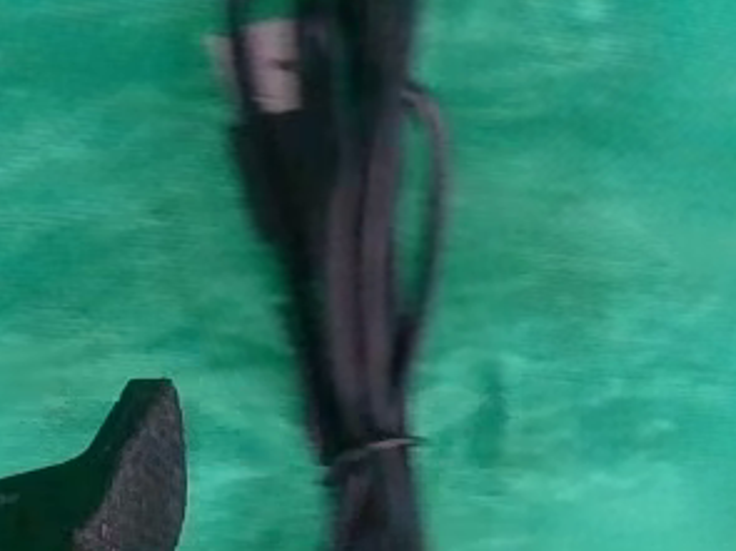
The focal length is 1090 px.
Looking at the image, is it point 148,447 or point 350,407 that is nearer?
point 148,447

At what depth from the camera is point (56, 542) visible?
4.28 inches

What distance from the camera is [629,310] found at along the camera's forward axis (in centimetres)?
17.5

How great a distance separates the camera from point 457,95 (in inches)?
6.44

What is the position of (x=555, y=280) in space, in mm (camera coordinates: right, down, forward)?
(30, 1, 172)

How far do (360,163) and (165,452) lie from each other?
4.9 centimetres

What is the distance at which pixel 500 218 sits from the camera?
16.8 centimetres

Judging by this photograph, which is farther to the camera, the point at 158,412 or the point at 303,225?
the point at 303,225

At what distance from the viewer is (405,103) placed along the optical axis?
15.8 centimetres

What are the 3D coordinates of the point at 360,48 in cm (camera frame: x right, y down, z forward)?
(-0.1, -3.1, 15.5)

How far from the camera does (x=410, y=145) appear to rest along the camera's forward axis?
16.2 centimetres

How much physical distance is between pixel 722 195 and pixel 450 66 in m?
0.050

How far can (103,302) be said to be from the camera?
161mm

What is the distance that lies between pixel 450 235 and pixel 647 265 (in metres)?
0.033

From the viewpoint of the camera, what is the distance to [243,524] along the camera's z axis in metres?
0.171

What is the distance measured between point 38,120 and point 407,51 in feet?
0.170

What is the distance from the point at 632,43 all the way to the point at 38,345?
0.099 meters

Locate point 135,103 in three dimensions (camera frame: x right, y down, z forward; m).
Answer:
(-0.032, -0.024, 0.157)

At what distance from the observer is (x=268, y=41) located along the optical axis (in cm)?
15.5

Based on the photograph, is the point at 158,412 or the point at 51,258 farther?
the point at 51,258

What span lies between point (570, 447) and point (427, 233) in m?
0.044
